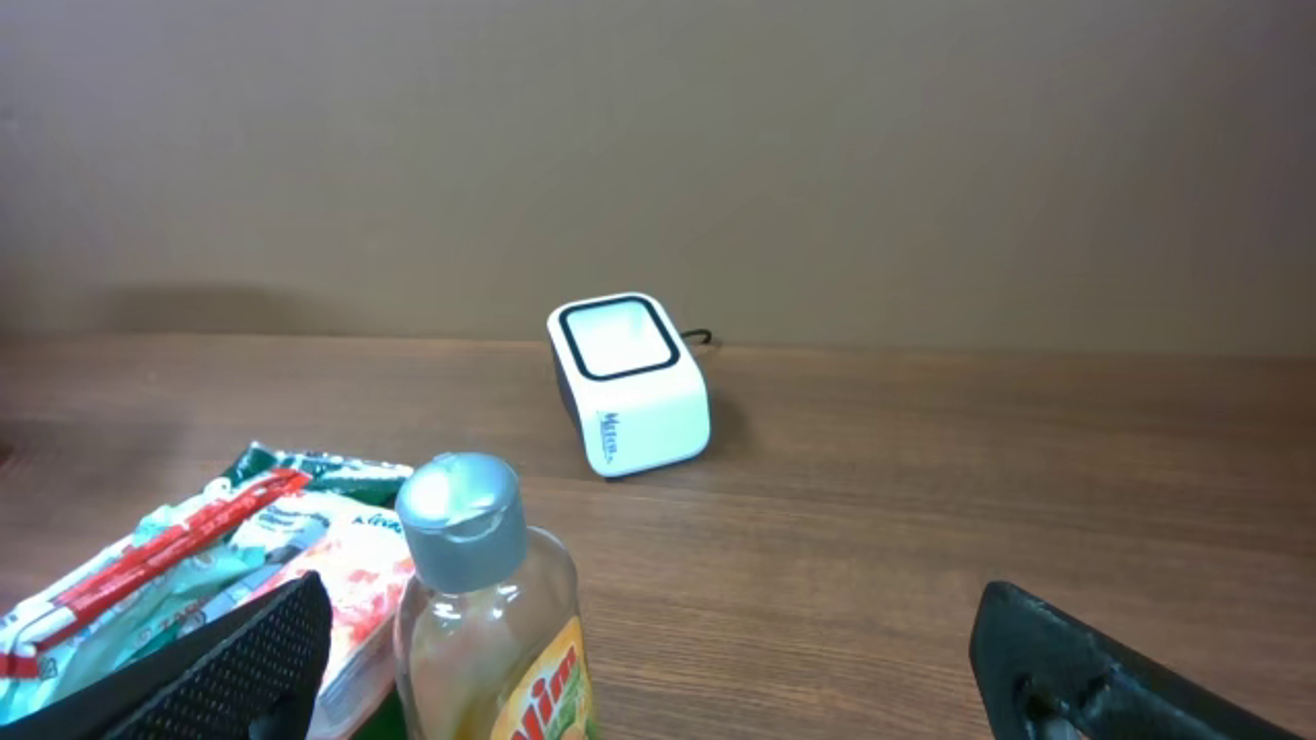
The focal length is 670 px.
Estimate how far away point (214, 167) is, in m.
0.680
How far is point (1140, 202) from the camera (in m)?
0.511
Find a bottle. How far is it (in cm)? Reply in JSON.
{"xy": [486, 627], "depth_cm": 17.4}
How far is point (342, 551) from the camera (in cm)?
23.0
